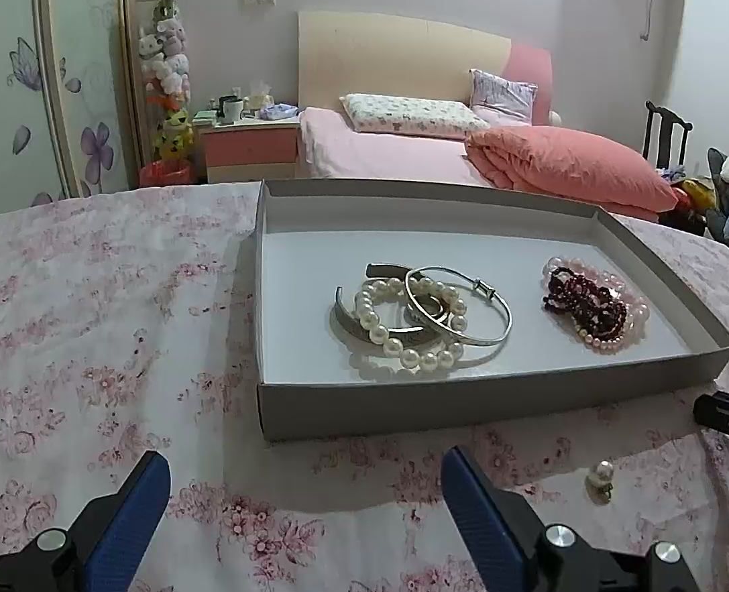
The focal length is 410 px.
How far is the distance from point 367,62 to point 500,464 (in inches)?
86.69

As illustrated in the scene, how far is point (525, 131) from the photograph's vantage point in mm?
1286

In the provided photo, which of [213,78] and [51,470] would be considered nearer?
[51,470]

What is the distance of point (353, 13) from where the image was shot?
1.78 m

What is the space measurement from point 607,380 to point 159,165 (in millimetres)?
2071

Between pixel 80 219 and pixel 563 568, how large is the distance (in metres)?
0.41

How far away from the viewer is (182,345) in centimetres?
19.9

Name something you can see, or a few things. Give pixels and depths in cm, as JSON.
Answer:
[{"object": "grey tray", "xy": [475, 402], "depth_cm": 16.7}, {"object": "bed", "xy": [442, 137], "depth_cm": 180.0}]

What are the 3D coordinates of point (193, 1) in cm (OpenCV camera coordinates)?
(-78.5, -155.1, 159.1)

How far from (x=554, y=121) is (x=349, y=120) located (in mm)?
1334

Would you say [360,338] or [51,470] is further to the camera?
[360,338]

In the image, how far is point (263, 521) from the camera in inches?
5.15

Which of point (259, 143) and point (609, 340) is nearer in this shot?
point (609, 340)

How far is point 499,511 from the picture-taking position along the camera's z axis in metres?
0.08

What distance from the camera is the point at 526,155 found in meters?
1.18

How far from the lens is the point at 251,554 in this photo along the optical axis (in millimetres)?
119

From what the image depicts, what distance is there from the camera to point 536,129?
131.6 centimetres

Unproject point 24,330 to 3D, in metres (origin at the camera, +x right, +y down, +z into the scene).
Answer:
(-0.208, 0.015, 0.192)
